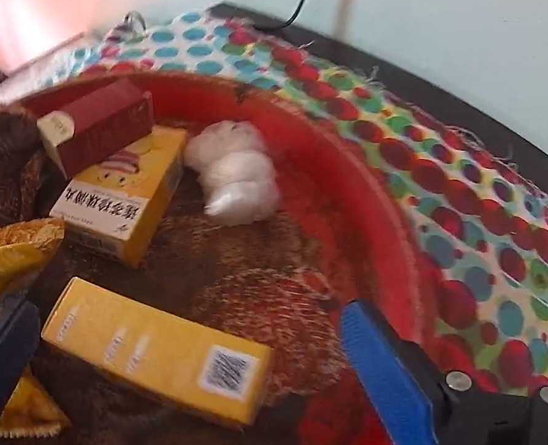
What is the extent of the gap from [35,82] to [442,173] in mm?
615

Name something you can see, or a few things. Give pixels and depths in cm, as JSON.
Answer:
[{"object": "long yellow box", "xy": [155, 349], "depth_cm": 12.9}, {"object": "white wad", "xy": [241, 170], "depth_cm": 20.4}, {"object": "round red tray", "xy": [338, 186], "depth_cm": 23.1}, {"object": "dark red box", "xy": [99, 127], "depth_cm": 18.7}]

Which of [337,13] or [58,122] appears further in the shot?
[337,13]

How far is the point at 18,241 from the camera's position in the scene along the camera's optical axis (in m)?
0.155

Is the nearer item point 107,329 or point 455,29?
point 107,329

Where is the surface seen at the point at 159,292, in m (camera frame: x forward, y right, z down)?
(0.195, -0.060, 0.038)

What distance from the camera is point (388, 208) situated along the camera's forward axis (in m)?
0.198

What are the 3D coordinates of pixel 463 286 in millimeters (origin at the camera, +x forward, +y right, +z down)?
(220, 122, 41)

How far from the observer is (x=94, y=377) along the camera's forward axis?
0.162 metres

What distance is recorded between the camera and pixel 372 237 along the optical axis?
0.692 feet

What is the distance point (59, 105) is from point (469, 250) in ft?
1.017

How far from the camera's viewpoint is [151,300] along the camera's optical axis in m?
0.191

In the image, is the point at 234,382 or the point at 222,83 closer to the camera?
the point at 234,382

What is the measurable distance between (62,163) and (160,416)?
0.465 feet

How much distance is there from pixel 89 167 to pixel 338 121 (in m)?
0.192

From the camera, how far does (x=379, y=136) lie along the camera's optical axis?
29.1 cm

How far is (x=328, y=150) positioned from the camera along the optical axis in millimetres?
228

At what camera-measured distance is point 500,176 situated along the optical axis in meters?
0.285
